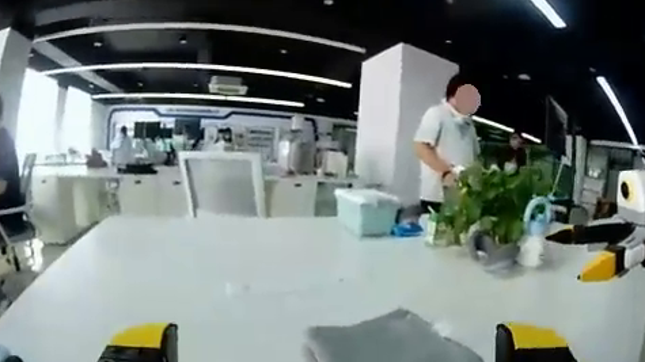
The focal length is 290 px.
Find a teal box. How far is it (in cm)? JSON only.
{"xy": [367, 210], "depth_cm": 95.8}
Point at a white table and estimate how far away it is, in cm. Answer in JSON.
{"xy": [197, 301], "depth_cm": 43.5}
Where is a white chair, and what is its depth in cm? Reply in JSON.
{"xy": [224, 182], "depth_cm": 120.7}
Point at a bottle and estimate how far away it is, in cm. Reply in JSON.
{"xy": [532, 247], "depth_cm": 69.2}
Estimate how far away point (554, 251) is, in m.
0.87
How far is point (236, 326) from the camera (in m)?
0.39
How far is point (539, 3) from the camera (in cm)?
157.6
